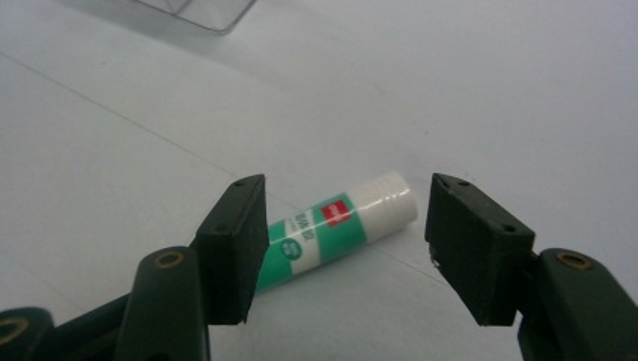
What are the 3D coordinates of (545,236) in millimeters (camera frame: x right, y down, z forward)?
(110, 28, 158)

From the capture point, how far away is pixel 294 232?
13.8cm

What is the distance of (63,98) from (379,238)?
0.699 feet

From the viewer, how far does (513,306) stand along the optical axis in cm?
7.2

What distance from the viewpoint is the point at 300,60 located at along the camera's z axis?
20.6 cm

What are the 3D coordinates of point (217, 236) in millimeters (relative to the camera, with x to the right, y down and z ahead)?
(-21, 12, 69)

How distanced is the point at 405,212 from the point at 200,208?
0.342 ft

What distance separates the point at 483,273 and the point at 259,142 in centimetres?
13.9

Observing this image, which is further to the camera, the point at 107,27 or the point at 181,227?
the point at 107,27

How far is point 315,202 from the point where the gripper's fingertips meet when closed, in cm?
5.9

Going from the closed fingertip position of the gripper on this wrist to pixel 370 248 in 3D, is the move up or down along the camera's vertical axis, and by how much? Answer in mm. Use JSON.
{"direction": "down", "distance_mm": 27}

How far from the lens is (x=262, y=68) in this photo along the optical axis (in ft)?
0.673

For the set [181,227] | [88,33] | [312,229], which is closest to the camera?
[312,229]

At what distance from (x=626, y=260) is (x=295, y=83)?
0.191 meters

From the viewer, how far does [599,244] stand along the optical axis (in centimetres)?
15.5

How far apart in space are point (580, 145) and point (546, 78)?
0.145ft

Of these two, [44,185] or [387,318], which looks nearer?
[387,318]

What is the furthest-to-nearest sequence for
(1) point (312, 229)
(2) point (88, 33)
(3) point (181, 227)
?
(2) point (88, 33), (3) point (181, 227), (1) point (312, 229)

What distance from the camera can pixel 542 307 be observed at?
0.208 feet

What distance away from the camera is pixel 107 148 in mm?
190

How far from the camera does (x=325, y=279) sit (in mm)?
155

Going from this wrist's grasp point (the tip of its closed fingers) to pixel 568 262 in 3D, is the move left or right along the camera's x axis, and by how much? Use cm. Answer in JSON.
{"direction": "right", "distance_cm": 4.1}

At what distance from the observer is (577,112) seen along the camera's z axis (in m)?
0.182

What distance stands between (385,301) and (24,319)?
0.129 m

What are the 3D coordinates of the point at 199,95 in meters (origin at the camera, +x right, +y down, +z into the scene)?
(-0.073, -0.052, 0.200)

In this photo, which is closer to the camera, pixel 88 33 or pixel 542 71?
pixel 542 71

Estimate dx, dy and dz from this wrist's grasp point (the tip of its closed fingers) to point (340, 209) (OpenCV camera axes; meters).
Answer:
(0.001, 0.006, 0.029)
